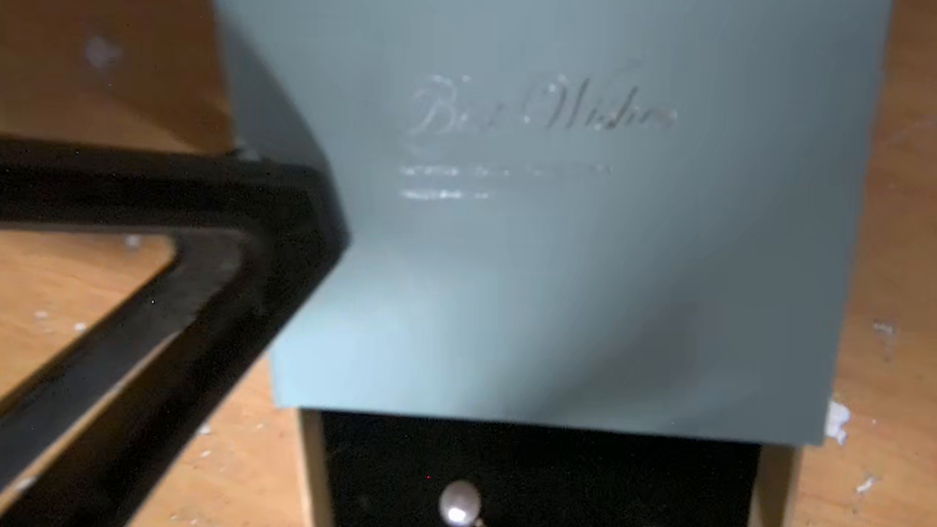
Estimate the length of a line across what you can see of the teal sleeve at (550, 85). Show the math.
Physical size ~ 8.9 cm
Endpoints: (227, 85), (881, 85)
Size in pixels = 881 - 227 = 654 px
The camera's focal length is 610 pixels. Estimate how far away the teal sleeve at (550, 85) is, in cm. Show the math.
Distance from the camera = focal length * physical size / size in pixels = 610 * 8.9 / 654 = 8.3 cm
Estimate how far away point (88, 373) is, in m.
0.11
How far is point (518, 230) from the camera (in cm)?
9.1
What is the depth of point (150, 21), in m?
0.13
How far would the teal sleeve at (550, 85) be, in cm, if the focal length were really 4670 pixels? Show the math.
Distance from the camera = focal length * physical size / size in pixels = 4670 * 8.9 / 654 = 63.6 cm
